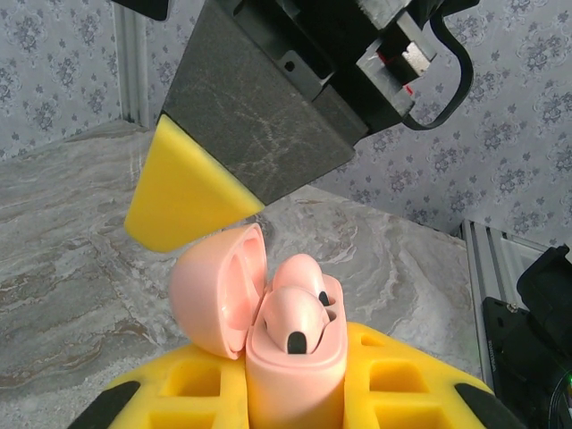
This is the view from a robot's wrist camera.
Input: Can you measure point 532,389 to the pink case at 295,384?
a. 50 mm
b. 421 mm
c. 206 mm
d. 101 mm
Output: b
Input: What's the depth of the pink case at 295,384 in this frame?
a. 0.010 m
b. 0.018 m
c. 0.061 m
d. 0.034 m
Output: c
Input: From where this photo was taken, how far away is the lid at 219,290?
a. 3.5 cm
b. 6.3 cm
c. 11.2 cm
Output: b
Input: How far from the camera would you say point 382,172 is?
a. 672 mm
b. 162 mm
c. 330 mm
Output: a
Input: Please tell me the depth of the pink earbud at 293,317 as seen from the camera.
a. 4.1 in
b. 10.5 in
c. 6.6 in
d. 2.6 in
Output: d
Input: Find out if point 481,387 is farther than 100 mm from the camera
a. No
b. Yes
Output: a
